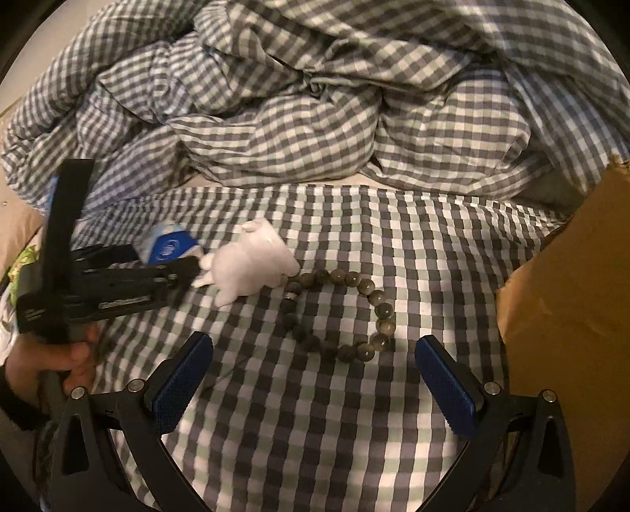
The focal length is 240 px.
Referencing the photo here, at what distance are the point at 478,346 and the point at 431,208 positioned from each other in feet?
0.452

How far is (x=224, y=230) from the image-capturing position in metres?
0.230

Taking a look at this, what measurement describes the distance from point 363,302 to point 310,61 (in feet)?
0.755

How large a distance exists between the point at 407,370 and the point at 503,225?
0.183m

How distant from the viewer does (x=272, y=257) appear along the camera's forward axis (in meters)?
0.167

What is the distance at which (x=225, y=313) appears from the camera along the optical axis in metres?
0.175

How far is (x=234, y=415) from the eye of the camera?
125 mm

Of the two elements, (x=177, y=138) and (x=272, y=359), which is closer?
(x=272, y=359)

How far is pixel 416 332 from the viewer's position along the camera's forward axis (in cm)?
15.3

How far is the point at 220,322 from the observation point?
17.0cm

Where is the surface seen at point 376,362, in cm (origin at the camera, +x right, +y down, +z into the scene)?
(3.9, 6.3, 14.4)

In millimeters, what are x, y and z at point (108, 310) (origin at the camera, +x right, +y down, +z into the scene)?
(-128, 29, 109)

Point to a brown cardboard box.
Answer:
(571, 295)

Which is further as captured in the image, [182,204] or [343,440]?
[182,204]

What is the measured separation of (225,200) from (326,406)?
0.236 metres

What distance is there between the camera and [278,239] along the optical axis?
167 mm

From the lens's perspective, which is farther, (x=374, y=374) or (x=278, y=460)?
(x=374, y=374)

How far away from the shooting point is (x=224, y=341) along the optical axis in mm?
160
